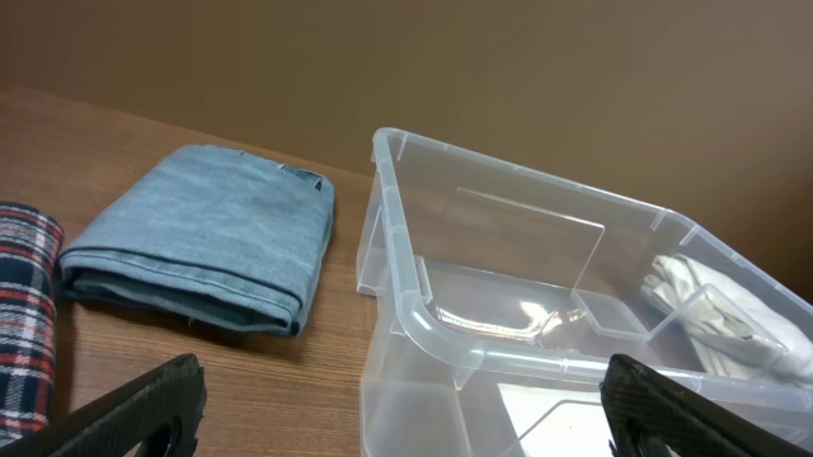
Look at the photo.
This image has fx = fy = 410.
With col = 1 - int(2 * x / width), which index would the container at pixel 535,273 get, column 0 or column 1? Column 0.
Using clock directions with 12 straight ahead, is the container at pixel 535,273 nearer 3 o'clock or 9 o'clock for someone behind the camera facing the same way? 3 o'clock.
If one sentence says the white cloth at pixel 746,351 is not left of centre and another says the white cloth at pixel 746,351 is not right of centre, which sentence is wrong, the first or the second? The second.
